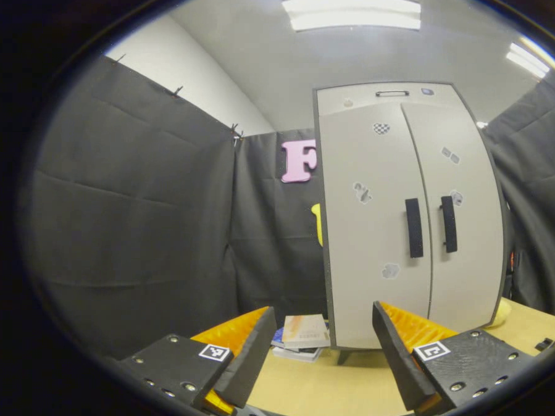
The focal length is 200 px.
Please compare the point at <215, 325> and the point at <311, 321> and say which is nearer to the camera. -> point at <311, 321>
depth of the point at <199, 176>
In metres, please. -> 1.09
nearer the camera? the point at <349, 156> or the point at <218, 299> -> point at <349, 156>
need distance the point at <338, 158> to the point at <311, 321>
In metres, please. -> 0.75
